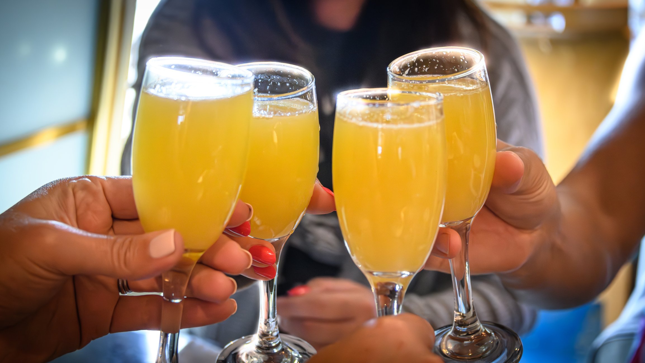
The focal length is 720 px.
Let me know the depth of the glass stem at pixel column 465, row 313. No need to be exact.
456 millimetres.

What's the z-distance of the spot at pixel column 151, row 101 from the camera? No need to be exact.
375 millimetres.

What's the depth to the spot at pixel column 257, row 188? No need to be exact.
434 millimetres.

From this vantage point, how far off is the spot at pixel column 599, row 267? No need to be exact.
678 millimetres.

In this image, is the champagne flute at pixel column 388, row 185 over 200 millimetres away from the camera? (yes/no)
Yes.

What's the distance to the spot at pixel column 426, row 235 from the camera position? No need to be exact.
394 millimetres.

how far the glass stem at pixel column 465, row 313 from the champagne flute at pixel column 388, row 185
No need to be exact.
123 millimetres.

